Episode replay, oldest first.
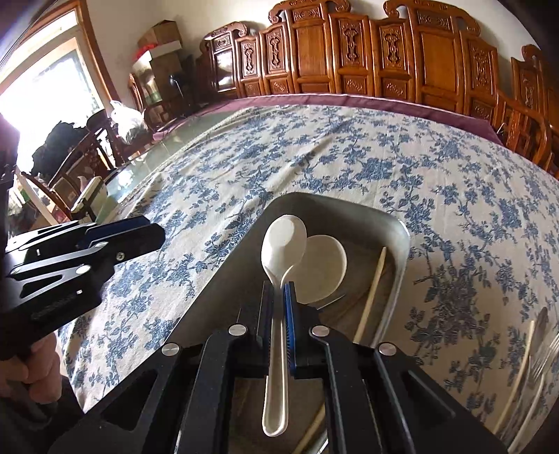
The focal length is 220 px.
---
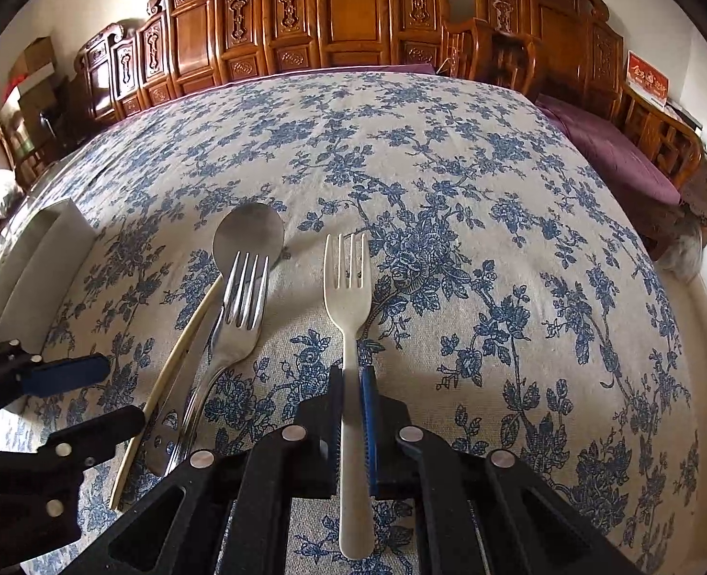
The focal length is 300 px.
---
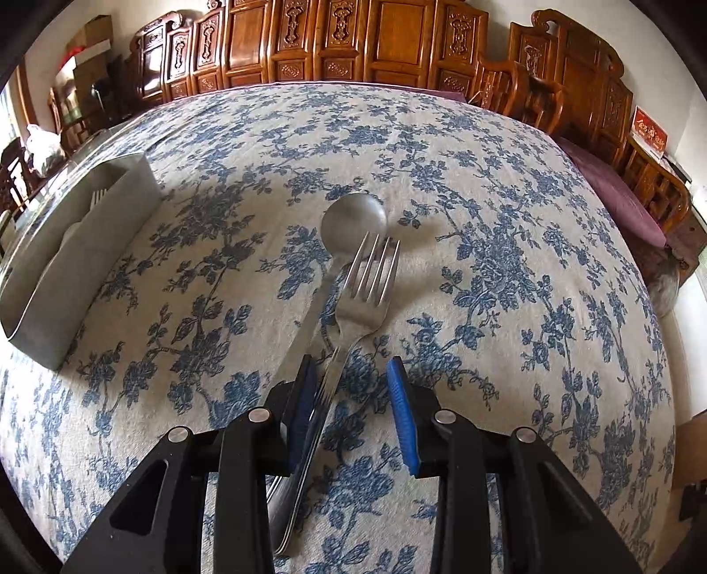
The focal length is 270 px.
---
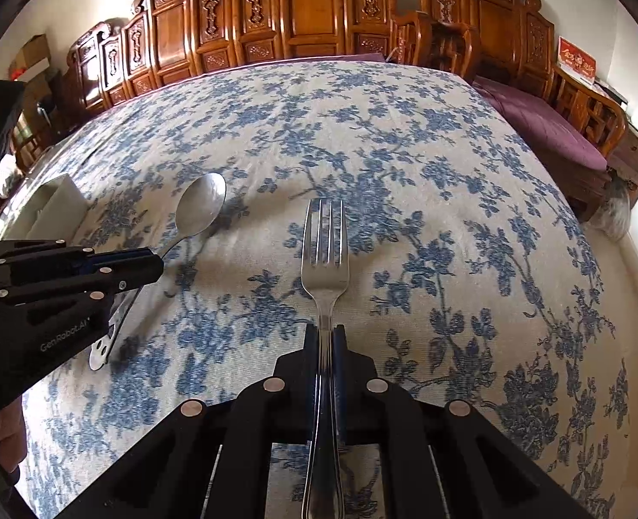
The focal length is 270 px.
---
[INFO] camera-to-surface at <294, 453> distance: 3.8 inches
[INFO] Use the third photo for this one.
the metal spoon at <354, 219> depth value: 6.8 inches
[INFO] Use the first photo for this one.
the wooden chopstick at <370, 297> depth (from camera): 6.2 inches
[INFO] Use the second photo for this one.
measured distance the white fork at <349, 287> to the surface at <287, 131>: 8.8 inches
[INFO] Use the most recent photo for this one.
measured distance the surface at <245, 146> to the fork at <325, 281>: 7.0 inches
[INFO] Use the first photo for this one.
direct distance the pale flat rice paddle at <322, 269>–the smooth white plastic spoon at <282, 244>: 1.4 inches
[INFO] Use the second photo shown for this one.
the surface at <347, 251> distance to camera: 6.6 inches
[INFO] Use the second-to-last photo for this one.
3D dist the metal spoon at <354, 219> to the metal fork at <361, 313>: 2.6 inches
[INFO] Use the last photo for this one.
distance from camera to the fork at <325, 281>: 5.7 inches
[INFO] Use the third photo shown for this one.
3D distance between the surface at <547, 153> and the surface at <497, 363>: 16.6 inches
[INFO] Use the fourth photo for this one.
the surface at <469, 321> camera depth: 5.0 inches
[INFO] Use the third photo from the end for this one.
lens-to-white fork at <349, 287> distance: 6.1 inches
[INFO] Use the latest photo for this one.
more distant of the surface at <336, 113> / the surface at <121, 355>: The surface at <336, 113>
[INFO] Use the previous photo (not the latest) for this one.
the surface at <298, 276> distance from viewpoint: 6.3 inches
